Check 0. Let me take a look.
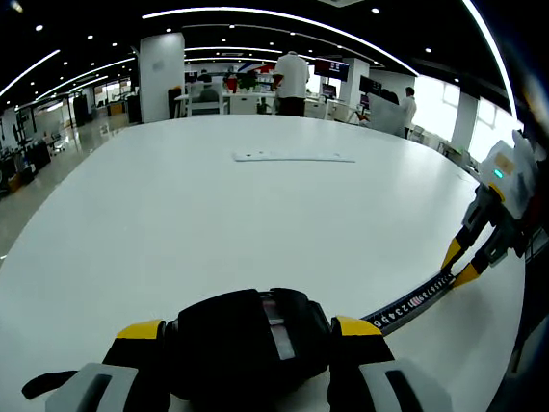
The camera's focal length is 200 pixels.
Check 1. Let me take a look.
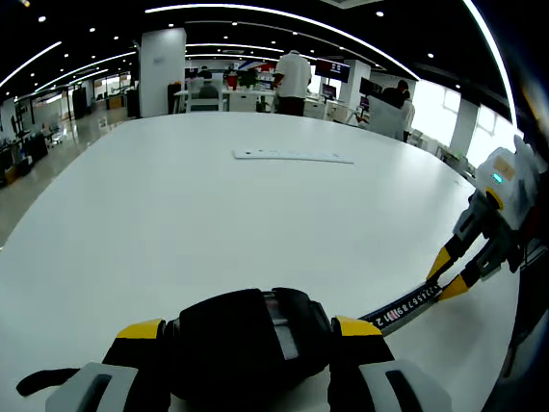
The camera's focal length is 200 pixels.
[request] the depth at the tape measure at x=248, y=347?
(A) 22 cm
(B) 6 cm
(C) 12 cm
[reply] B
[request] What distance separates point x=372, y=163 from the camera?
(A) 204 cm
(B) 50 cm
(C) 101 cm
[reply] B
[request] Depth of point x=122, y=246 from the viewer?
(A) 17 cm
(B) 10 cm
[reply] A
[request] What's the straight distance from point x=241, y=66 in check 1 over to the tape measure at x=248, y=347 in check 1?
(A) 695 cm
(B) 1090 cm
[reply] A
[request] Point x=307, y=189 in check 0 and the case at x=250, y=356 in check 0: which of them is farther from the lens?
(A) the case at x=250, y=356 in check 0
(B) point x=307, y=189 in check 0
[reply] B
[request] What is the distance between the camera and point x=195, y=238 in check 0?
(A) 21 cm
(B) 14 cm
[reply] A
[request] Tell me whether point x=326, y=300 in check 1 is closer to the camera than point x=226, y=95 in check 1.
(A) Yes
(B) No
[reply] A
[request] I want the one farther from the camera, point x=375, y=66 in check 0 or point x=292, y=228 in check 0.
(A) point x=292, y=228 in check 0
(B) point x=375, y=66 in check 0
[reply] B
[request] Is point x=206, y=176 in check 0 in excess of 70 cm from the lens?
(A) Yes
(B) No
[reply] B
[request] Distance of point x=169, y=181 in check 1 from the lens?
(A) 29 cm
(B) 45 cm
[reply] A
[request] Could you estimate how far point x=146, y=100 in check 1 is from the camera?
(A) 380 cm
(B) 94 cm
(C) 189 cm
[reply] A
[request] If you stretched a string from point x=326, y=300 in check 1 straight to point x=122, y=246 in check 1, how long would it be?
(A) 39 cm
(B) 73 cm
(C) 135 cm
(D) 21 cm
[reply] D
